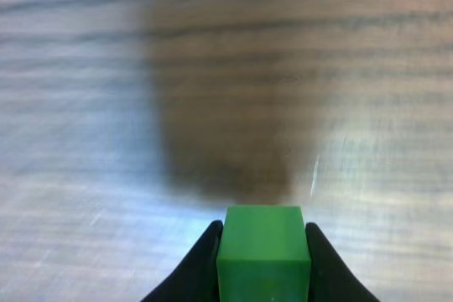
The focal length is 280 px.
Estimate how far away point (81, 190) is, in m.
0.117
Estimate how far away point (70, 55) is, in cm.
9.6
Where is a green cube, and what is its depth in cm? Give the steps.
Location: (264, 260)
Edges: (218, 253), (309, 253)
Apparent size = 309 - 218 = 91 px
Physical size ~ 2.6 cm
Distance = focal length * physical size / apparent size = 280 * 2.6 / 91 = 8.0 cm
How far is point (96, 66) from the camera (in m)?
0.098
